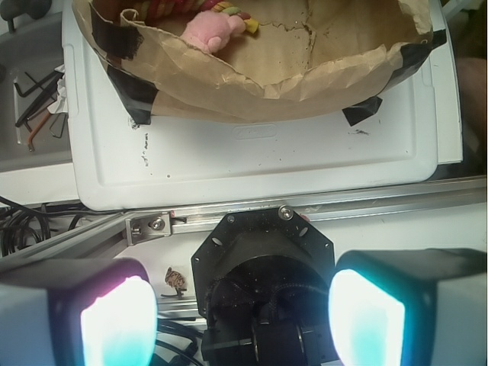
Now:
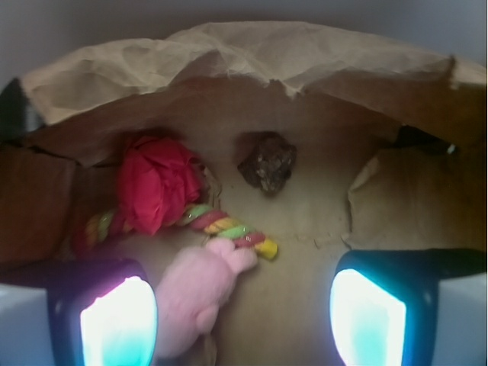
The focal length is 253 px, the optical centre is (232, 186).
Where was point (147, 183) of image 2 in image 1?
out of view
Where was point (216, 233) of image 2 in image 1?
[220, 11]
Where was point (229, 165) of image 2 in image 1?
out of view
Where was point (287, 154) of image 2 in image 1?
out of view
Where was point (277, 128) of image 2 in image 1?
out of view
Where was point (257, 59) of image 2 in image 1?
out of view
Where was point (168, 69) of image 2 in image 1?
out of view
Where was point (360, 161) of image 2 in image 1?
out of view
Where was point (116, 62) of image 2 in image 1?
out of view
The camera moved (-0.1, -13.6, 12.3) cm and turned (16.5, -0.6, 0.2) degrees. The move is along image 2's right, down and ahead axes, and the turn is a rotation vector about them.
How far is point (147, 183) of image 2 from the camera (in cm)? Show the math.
In image 1: out of view, so can't triangulate
Estimated depth ≈ 13.6 cm
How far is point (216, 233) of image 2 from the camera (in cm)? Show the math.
In image 1: (220, 11)
Lens distortion: too large to triangulate
Estimated depth ≈ 17.3 cm
